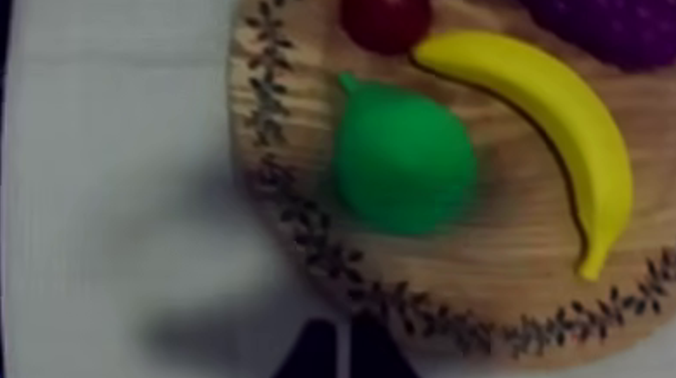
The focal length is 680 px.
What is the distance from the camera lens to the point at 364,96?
0.995ft

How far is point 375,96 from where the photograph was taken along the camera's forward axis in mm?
300

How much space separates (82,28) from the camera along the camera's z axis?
1.109 ft

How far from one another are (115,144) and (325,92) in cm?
11.1

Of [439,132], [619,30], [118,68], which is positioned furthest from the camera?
[118,68]

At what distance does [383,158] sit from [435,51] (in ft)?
0.23

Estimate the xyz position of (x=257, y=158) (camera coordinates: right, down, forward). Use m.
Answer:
(-0.039, -0.015, 0.325)

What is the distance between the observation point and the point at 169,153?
33.3 cm

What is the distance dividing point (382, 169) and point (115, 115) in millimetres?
145

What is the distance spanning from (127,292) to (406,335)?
139 millimetres

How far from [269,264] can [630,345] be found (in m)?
0.19

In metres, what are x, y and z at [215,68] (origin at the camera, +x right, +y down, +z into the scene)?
(-0.063, -0.062, 0.339)

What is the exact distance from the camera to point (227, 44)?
1.117 feet

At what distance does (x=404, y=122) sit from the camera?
288 millimetres

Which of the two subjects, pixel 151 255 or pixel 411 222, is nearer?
pixel 411 222

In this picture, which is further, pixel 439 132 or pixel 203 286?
pixel 203 286

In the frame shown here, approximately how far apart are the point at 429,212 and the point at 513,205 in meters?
0.07

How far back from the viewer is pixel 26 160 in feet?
1.08

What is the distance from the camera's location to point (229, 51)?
0.33m

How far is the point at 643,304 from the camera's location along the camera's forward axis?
12.73 inches

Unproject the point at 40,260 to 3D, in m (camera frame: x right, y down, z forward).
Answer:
(-0.154, 0.037, 0.323)

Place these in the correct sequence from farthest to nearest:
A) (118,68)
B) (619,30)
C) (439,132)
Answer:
(118,68)
(619,30)
(439,132)

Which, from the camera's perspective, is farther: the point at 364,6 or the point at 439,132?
the point at 364,6
